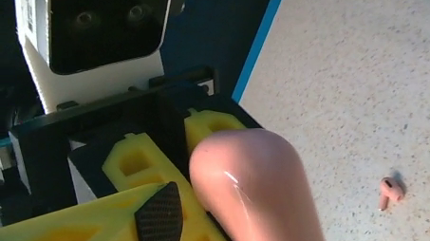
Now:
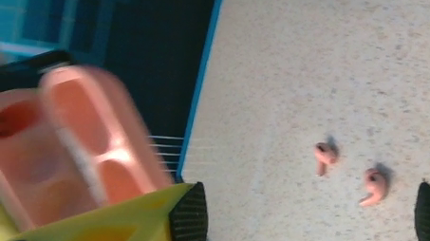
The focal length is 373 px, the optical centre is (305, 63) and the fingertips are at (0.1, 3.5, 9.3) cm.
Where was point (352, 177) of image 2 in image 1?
[421, 219]
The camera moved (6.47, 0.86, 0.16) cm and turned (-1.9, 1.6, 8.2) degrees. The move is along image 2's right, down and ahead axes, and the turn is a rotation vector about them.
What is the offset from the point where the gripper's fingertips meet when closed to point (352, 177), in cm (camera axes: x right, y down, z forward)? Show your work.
In image 1: (421, 219)
Lens distortion: small
Without the rotation = (421, 219) rotated by (1.9, -1.6, -8.2) degrees = (428, 186)
Shift in x = 428 - 352 = 76 px
Pixels from centre = 428 - 305 = 123 px
Depth = (focal length × move right - pixels from centre × move ahead) / shift = (373 × 6.47 - 123 × 0.16) / 76 = (2413.31 - 19.68) / 76 = 2393.63 / 76 = 31.5 cm
Right of the camera = (x - centre x) × depth / focal length = (352 - 305) × 31.5 / 373 = 4.0 cm
Down from the camera = (y - centre y) × depth / focal length = (177 - 63) × 31.5 / 373 = 9.6 cm
From the fingertips = (right, down, depth) - fingertips = (4.0, 9.6, 31.5) - (0.1, 3.5, 9.3) = (3.9, 6.1, 22.2) cm
Between the fingers? no
